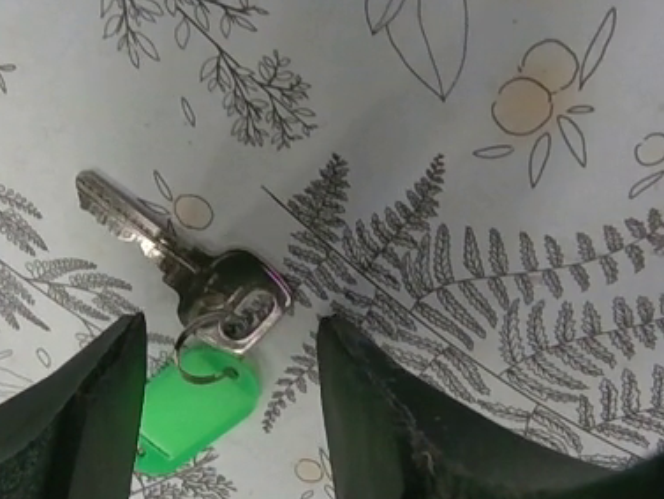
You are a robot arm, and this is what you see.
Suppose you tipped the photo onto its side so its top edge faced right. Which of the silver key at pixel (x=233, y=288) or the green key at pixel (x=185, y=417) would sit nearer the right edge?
The silver key

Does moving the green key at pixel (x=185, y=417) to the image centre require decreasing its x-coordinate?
No

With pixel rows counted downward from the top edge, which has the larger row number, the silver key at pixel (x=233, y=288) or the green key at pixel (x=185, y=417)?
The green key

